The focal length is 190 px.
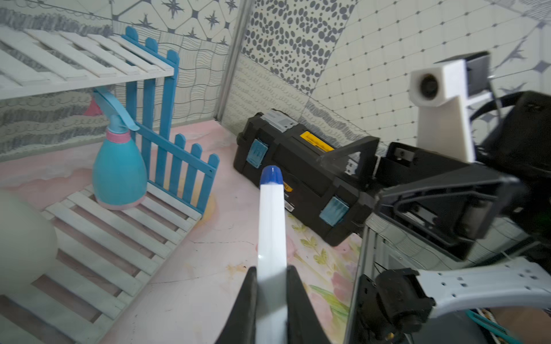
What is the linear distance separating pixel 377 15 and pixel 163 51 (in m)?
0.577

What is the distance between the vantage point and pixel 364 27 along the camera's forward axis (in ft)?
1.720

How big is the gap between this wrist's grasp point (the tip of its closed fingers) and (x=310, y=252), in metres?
0.458

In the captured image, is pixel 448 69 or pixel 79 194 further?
pixel 79 194

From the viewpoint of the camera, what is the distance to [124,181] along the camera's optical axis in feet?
1.118

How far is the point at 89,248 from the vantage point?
31.4 cm

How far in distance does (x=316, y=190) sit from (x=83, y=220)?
18.99 inches

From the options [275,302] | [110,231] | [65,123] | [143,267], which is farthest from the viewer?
[65,123]

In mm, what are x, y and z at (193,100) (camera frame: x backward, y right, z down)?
(-717, -291, -233)

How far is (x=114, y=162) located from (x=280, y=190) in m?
0.339

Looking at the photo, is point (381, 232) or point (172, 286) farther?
point (381, 232)

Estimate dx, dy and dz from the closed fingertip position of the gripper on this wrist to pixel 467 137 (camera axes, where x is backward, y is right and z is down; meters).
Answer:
(-0.068, 0.166, -0.074)

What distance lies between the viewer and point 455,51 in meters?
0.454

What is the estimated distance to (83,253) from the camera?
30.3 centimetres

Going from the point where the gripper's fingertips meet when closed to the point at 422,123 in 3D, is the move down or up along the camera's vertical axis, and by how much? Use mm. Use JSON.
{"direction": "up", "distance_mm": 93}

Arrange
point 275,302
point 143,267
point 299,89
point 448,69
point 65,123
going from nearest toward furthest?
point 275,302
point 448,69
point 143,267
point 65,123
point 299,89

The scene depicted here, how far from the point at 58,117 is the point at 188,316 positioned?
0.485 m

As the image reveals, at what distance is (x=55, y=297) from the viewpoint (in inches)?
10.31

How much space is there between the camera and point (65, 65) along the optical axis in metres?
0.194

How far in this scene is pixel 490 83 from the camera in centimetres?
16.6

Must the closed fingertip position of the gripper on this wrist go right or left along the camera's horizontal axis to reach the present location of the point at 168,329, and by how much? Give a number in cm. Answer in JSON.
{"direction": "left", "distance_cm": 15.7}

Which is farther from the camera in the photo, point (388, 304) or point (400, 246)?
point (400, 246)

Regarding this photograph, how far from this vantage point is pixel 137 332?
279 millimetres

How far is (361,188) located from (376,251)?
48.8 centimetres

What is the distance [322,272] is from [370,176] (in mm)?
329

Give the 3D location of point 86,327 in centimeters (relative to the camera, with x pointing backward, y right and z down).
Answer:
(-25.1, -24.1, 19.5)

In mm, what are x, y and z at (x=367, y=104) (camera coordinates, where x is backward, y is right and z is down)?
(-581, 289, -177)
